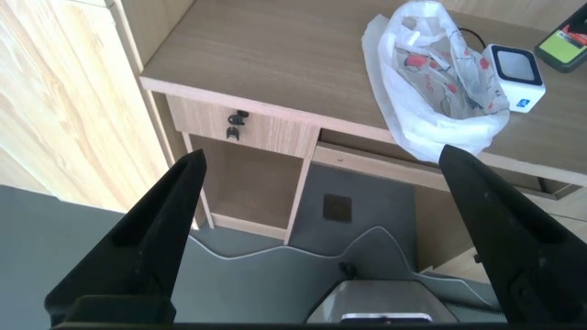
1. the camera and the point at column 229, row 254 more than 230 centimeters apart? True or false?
False
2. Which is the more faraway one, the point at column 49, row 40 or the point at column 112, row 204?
The point at column 112, row 204 is deeper.
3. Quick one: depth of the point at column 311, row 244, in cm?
111.4 centimeters.
